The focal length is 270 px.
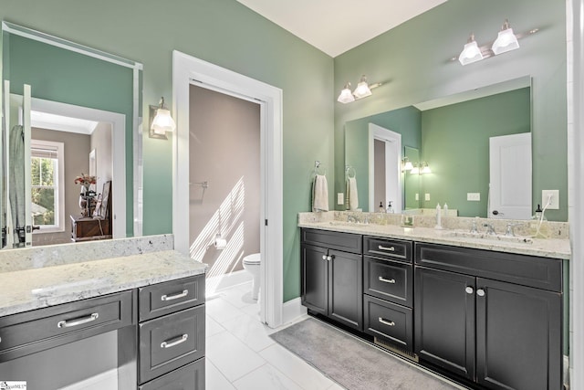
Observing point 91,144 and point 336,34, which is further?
point 336,34

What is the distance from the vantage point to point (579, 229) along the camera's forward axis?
3.62ft

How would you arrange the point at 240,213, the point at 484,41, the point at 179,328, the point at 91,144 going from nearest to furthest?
the point at 179,328 → the point at 91,144 → the point at 484,41 → the point at 240,213

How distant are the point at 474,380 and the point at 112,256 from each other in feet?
7.45

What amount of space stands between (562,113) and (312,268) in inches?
84.9

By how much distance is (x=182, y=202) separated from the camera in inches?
73.0

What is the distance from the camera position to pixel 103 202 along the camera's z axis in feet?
5.22

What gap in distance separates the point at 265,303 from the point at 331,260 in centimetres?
75

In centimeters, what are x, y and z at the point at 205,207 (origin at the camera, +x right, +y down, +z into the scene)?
(-107, 16, 333)

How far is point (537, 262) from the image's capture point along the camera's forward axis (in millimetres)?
1397

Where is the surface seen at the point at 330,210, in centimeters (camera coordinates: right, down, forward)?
(44, 18, 304)

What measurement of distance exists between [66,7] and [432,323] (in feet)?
9.47

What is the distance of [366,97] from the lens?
2748 mm

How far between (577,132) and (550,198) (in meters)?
0.82

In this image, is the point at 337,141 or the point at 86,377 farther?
the point at 337,141

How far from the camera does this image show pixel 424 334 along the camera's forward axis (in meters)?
1.83

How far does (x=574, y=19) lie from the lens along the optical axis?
119 centimetres

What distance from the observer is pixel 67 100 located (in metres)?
1.47

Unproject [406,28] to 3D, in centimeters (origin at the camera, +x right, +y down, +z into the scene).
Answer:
(105, -153, 246)

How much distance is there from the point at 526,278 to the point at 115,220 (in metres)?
2.35

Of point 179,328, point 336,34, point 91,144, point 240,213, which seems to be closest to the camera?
point 179,328

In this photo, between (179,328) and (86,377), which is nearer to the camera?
(179,328)

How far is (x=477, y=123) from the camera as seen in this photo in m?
2.11
